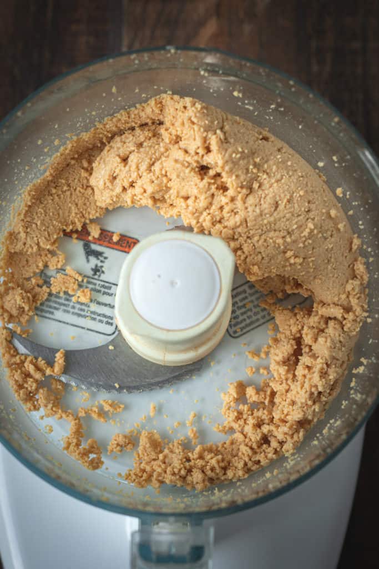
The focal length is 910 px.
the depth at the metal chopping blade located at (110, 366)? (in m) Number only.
0.455
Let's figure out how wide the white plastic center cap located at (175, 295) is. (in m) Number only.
0.053
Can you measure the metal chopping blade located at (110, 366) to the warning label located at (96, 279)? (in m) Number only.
0.047
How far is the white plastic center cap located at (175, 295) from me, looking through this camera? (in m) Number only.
0.415
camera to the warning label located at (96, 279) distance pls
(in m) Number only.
0.470
